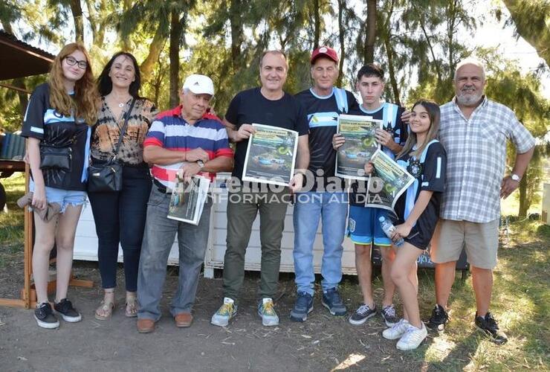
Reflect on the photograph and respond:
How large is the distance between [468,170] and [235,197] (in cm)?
176

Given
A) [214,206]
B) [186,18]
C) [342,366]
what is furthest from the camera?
[186,18]

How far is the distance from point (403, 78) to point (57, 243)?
212 inches

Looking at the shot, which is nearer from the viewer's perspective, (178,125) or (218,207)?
(178,125)

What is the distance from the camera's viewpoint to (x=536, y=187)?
11.2m

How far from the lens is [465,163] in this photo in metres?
3.27

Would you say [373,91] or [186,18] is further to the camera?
[186,18]

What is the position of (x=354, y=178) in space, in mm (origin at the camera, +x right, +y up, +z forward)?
(616, 55, 3447)

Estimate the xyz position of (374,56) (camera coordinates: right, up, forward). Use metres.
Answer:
(1.50, 1.96, 6.71)

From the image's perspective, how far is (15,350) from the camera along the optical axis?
9.82 feet

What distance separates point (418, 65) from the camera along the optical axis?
263 inches

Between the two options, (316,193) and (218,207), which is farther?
(218,207)

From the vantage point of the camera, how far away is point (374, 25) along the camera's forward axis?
5.97 metres

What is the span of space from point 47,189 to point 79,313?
106cm

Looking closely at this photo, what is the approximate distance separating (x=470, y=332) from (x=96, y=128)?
3296 mm

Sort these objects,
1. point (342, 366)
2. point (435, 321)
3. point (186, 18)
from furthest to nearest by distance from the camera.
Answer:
1. point (186, 18)
2. point (435, 321)
3. point (342, 366)

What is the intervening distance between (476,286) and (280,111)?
6.82ft

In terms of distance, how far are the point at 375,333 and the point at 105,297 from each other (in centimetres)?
219

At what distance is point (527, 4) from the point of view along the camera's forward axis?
653 cm

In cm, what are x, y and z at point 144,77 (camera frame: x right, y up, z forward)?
(-271, 226, 920)

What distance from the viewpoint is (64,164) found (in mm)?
3141

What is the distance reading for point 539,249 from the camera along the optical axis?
6.83m

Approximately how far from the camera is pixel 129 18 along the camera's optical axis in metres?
6.08
